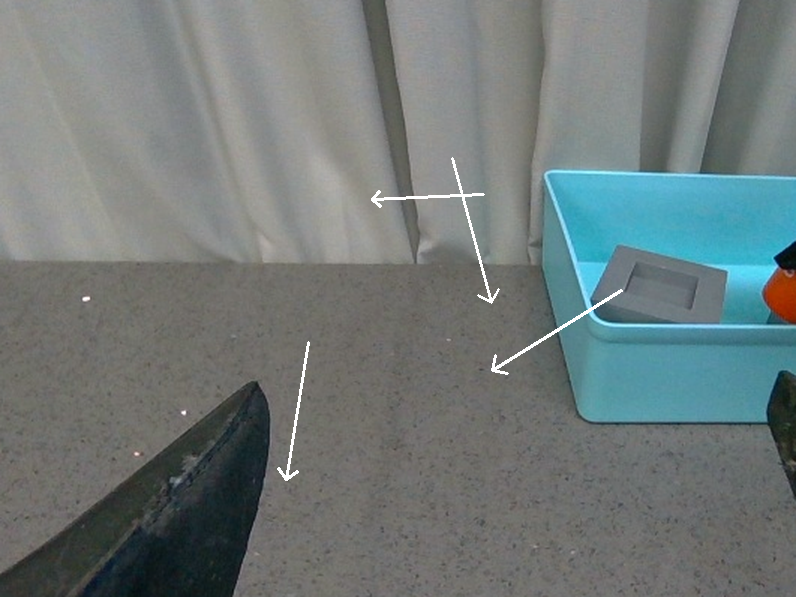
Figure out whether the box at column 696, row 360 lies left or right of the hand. Right.
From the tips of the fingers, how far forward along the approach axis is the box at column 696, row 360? About 0.244 m.
